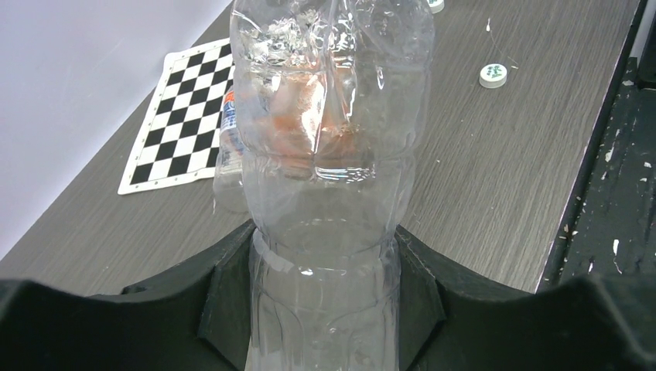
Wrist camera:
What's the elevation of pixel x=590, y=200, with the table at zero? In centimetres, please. Around 0.0 cm.
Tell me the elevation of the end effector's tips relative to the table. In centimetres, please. Around 20.3 cm.
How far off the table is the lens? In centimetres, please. Around 33.2 cm.
